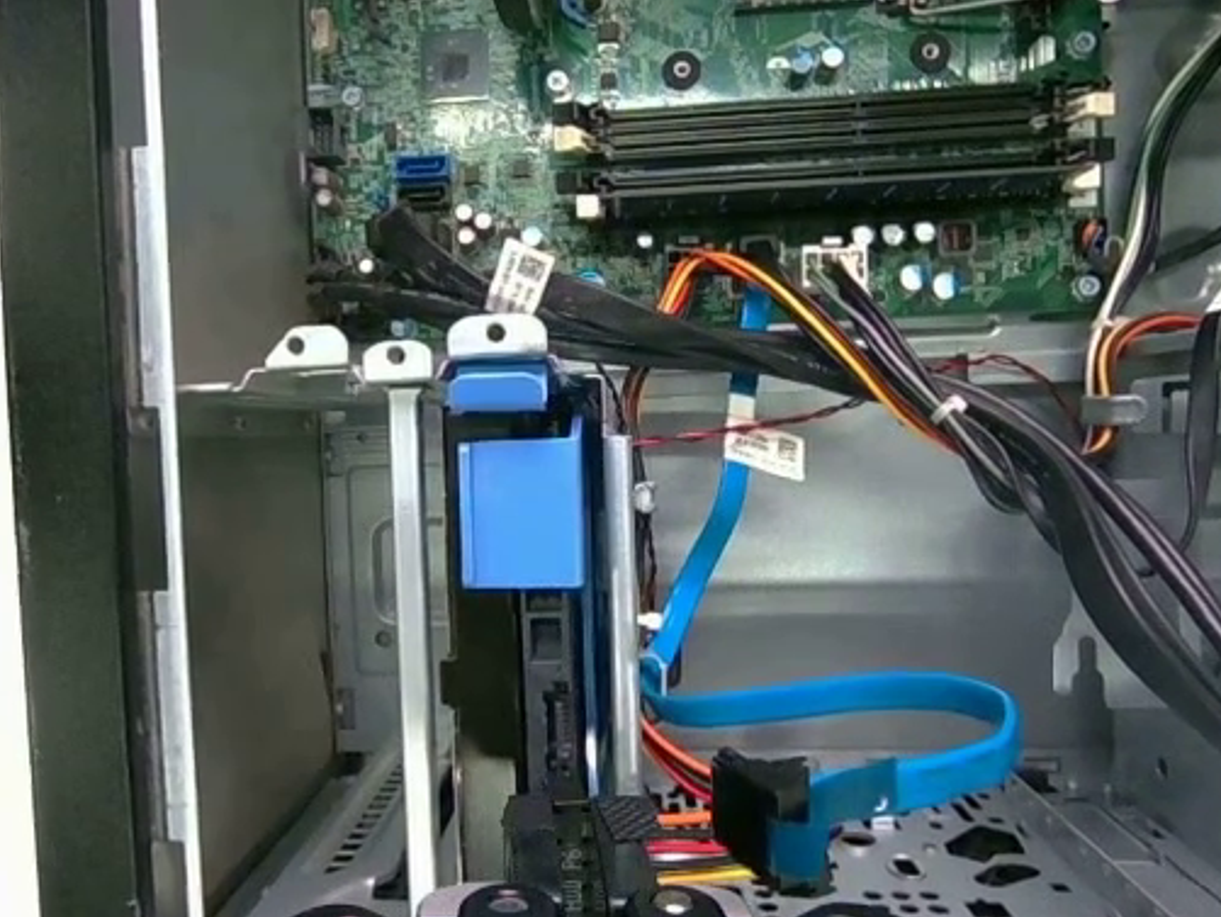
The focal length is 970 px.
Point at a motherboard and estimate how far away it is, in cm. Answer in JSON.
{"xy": [611, 69], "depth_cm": 30.2}
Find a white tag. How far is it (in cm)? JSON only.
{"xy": [514, 293], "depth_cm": 24.0}
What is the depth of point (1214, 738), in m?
0.188
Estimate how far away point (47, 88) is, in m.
0.159
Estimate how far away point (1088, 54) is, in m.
0.285
